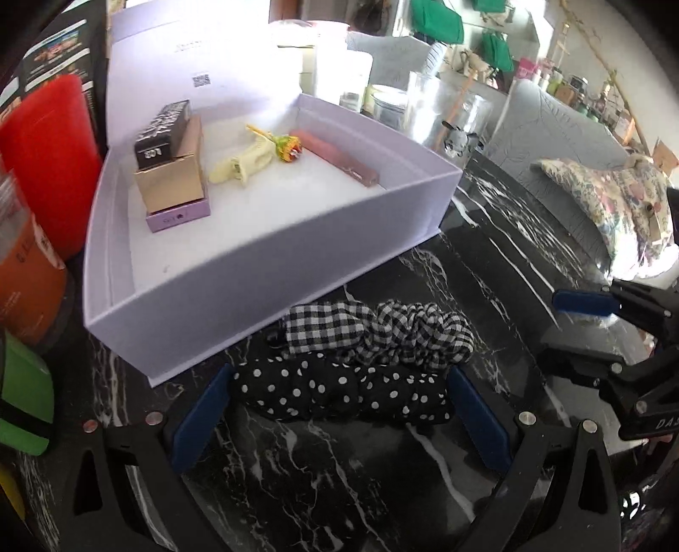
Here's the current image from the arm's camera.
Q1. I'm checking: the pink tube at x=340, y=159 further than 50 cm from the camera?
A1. No.

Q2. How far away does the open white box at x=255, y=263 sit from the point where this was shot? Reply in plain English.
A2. From the viewpoint of this photo, the open white box at x=255, y=263 is 10 cm away.

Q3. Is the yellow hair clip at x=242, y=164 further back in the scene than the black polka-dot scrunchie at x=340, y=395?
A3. Yes.

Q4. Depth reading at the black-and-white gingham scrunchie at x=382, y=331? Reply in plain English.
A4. Along the camera's viewing axis, the black-and-white gingham scrunchie at x=382, y=331 is 11 cm out.

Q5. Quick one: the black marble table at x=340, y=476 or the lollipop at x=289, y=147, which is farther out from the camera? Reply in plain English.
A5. Measured from the camera, the farther of the lollipop at x=289, y=147 and the black marble table at x=340, y=476 is the lollipop.

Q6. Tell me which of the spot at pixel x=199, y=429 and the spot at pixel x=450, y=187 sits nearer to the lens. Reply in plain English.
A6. Between the spot at pixel x=199, y=429 and the spot at pixel x=450, y=187, the one that comes first in depth is the spot at pixel x=199, y=429.

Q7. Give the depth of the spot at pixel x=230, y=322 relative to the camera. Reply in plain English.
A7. The camera is separated from the spot at pixel x=230, y=322 by 11 cm.

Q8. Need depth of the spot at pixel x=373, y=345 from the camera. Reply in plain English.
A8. The camera is separated from the spot at pixel x=373, y=345 by 11 cm.

